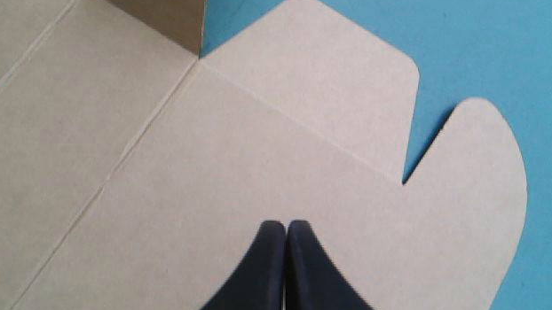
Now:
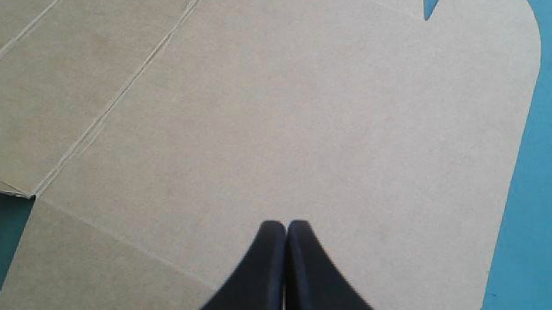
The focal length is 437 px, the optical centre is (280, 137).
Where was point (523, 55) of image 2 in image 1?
[500, 240]
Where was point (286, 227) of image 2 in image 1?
on the gripper
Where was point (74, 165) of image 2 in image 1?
out of view
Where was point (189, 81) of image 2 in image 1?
[117, 260]
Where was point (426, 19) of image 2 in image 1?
[403, 182]
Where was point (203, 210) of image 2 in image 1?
out of view
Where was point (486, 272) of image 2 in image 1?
out of view
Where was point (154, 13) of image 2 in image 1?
[84, 157]
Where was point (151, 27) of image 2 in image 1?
[78, 177]
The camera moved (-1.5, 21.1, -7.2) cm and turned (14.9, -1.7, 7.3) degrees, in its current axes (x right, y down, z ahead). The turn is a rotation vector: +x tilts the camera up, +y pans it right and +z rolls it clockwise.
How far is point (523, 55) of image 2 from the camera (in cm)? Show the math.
In image 1: (500, 240)
Lens distortion: small
With the camera's turn undone = (500, 240) rotated by (-14.9, 1.7, -7.3) degrees = (559, 339)
Shift in y = 339 - 55 = 284 px
Pixels from centre = 339 - 137 = 202 px
Depth = (focal length * move down - pixels from centre * move ahead) / shift = (437 * 21.1 - 202 * (-7.2)) / 284 = (9220.7 - (-1454.4)) / 284 = 10675.1 / 284 = 37.6 cm
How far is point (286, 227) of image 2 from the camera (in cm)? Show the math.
In image 1: it moves with the camera, so can't triangulate
Depth by eye ~ 27.8 cm
